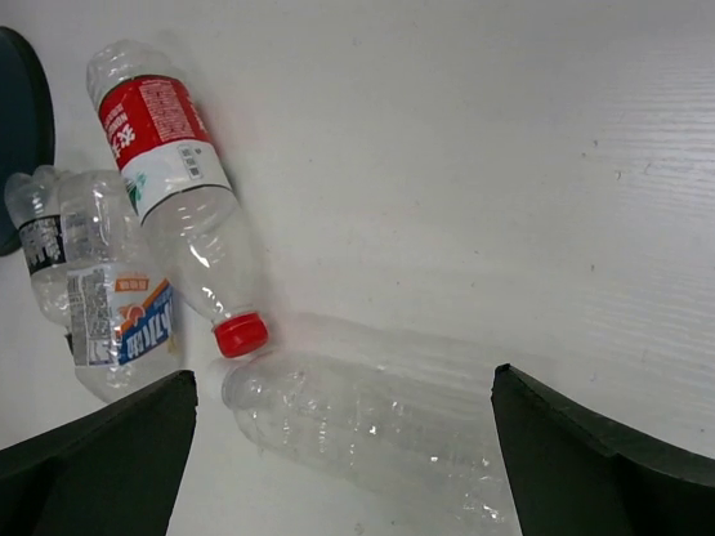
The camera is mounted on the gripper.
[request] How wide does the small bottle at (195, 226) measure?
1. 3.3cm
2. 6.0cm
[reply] 2. 6.0cm
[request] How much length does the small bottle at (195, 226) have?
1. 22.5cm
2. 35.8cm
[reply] 1. 22.5cm
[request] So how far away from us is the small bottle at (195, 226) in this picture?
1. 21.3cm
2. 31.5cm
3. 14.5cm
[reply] 2. 31.5cm
